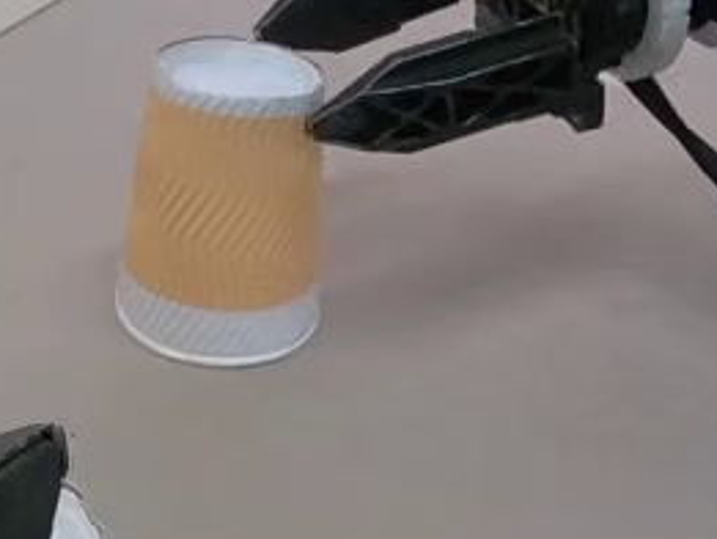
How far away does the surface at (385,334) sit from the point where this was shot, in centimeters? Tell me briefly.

Its depth is about 36.9 cm.

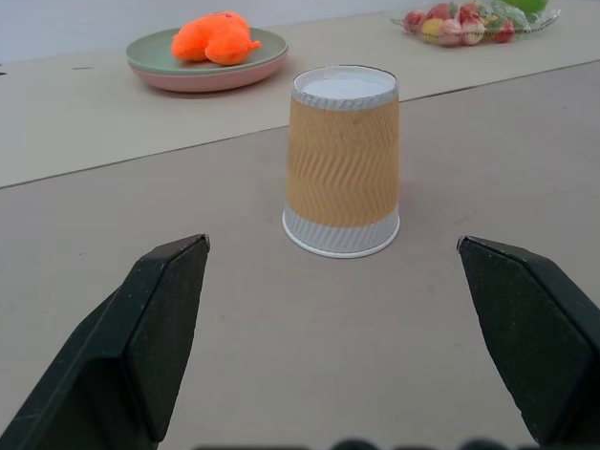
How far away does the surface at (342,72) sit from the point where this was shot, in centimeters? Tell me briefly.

Its depth is about 20.2 cm.

